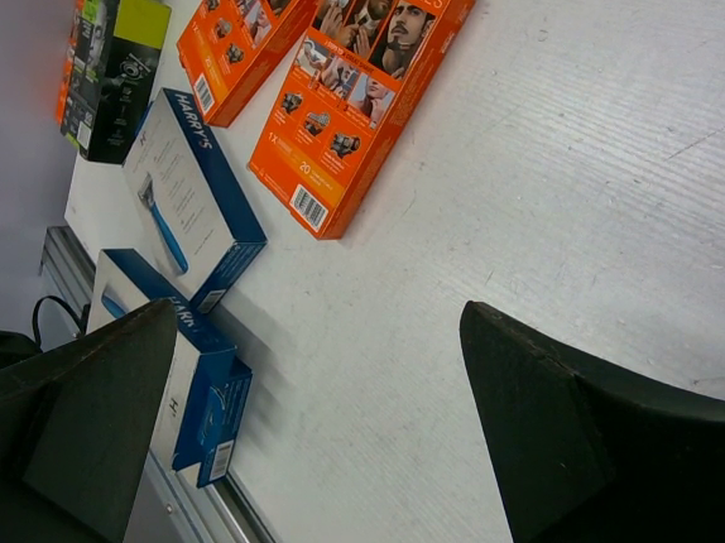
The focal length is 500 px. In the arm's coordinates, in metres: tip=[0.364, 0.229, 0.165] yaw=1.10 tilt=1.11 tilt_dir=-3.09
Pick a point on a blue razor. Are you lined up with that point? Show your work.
Blue razor: pixel (145, 195)
Going straight down, the gripper lands at: (526, 281)
Offset right in the image ~ -0.354 m
Offset up in the image ~ 0.070 m
Image right, in the arm's axes = (cos(yaw), sin(yaw)) = (cos(1.10), sin(1.10)) = (0.454, 0.891)
Image up, in the arm's axes = (-sin(yaw), cos(yaw)) = (-0.891, 0.454)
Move = offset right * image right + offset up * image up = -0.354 * (0.454, 0.891) + 0.070 * (-0.891, 0.454) = (-0.223, -0.284) m
New position = tip + move = (0.364, 0.229) + (-0.223, -0.284) = (0.141, -0.055) m
Length of the move = sqrt((-0.223)**2 + (-0.284)**2) = 0.361 m
Lined up (within 0.02 m)? 0.361 >= 0.02, so no
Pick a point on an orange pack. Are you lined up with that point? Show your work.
Orange pack: pixel (392, 11)
Going straight down, the gripper lands at: (526, 281)
Offset right in the image ~ -0.067 m
Offset up in the image ~ 0.158 m
Image right, in the arm's axes = (cos(yaw), sin(yaw)) = (cos(1.10), sin(1.10)) = (0.454, 0.891)
Image up, in the arm's axes = (-sin(yaw), cos(yaw)) = (-0.891, 0.454)
Move = offset right * image right + offset up * image up = -0.067 * (0.454, 0.891) + 0.158 * (-0.891, 0.454) = (-0.171, 0.012) m
New position = tip + move = (0.364, 0.229) + (-0.171, 0.012) = (0.193, 0.241) m
Length of the move = sqrt((-0.171)**2 + 0.012**2) = 0.171 m
Lined up (within 0.02 m)? 0.171 >= 0.02, so no
